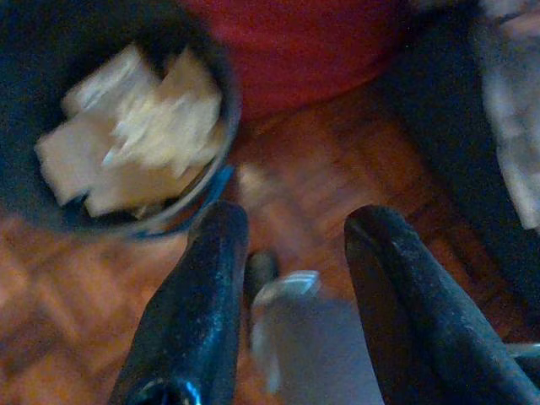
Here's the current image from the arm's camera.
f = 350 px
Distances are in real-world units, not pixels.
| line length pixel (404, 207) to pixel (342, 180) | 13 cm. |
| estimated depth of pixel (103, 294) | 59 cm. |
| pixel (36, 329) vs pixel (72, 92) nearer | Pixel (72, 92). |
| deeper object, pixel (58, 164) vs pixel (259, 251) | Pixel (259, 251). |
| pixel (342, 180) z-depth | 63 cm. |
